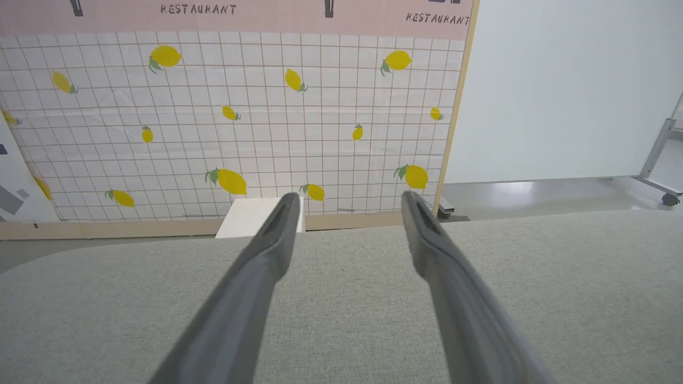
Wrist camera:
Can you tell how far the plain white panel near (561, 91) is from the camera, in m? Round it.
The camera sees the plain white panel near (561, 91) at a depth of 0.99 metres.
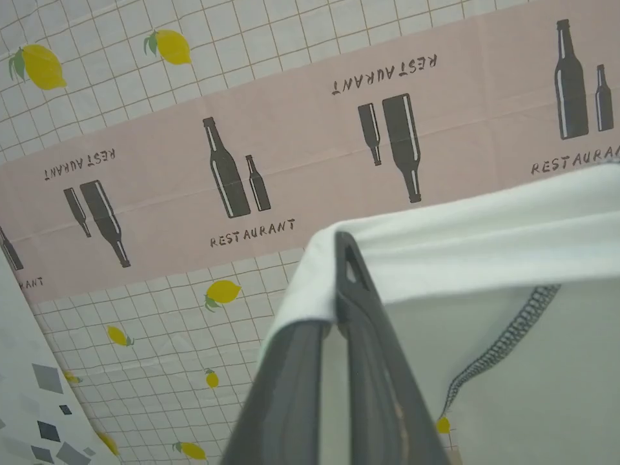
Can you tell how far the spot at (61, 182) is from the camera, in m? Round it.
The camera sees the spot at (61, 182) at a depth of 0.63 metres.
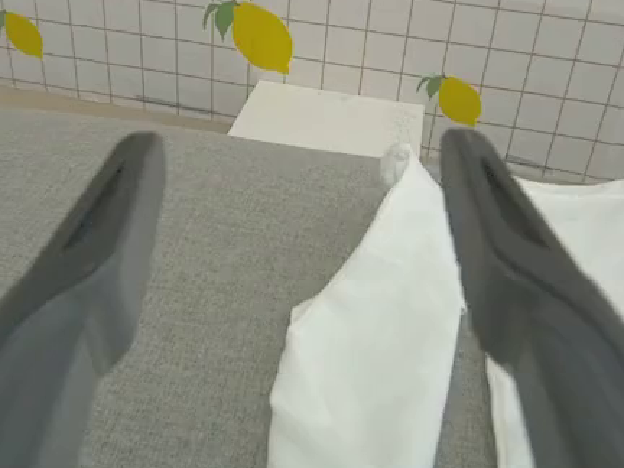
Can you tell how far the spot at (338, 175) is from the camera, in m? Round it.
The camera sees the spot at (338, 175) at a depth of 0.38 metres.
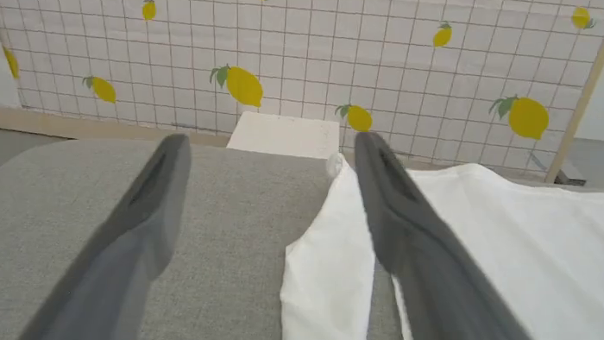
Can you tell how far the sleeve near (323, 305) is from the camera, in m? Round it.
The camera sees the sleeve near (323, 305) at a depth of 0.28 metres.
